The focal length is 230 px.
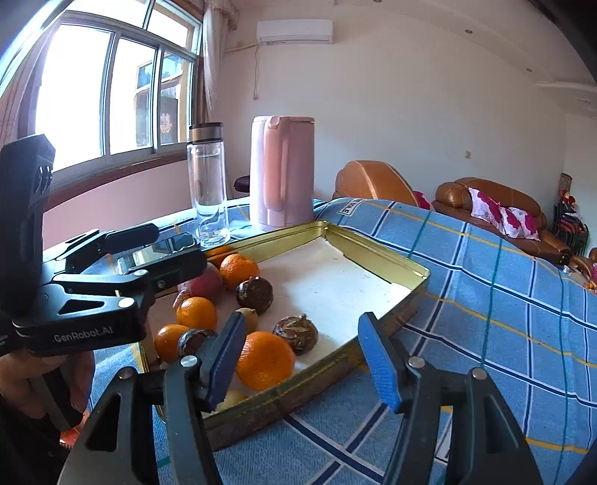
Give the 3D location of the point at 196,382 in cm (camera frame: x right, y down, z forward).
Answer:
(-3.8, 4.5, 6.7)

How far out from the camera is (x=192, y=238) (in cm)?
38.9

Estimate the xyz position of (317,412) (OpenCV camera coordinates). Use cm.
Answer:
(1.2, 11.7, 14.5)

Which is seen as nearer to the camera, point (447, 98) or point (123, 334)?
point (123, 334)

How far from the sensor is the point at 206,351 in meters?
0.086

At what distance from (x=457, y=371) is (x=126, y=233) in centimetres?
33.1

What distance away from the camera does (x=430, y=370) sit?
0.221 ft

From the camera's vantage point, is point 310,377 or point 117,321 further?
point 310,377

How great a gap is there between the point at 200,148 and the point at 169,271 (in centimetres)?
28.5

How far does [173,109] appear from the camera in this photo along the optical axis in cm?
154.7

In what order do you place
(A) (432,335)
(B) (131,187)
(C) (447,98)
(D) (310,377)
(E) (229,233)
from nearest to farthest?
(D) (310,377), (A) (432,335), (E) (229,233), (B) (131,187), (C) (447,98)

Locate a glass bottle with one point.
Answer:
(207, 183)

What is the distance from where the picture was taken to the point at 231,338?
0.093 metres

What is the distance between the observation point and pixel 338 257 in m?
0.342

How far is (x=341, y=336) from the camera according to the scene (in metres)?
0.209

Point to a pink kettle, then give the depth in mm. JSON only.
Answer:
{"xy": [282, 172], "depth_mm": 352}

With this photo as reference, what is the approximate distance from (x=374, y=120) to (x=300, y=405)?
8.386 ft

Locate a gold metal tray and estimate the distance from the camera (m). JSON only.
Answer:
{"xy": [410, 267], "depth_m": 0.251}

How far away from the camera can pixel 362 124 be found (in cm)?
206.2

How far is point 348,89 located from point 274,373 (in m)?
2.574

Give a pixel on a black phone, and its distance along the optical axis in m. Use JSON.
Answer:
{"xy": [161, 250], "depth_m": 0.357}

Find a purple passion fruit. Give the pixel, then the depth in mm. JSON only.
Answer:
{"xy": [203, 283], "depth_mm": 213}
